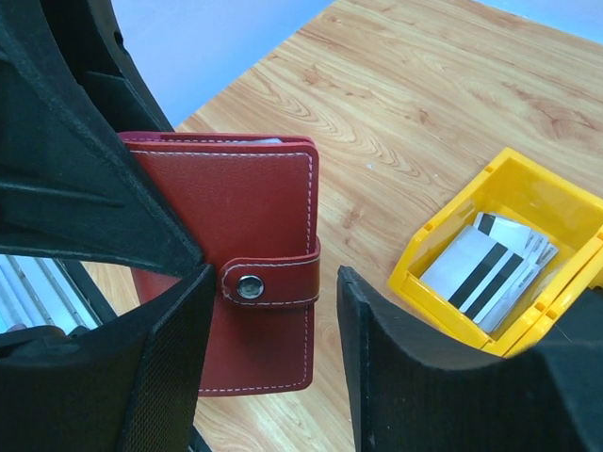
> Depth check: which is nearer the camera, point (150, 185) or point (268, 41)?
Point (150, 185), by the look of it.
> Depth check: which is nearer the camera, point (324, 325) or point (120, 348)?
Point (120, 348), by the look of it.
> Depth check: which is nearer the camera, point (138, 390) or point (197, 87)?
Point (138, 390), by the look of it.
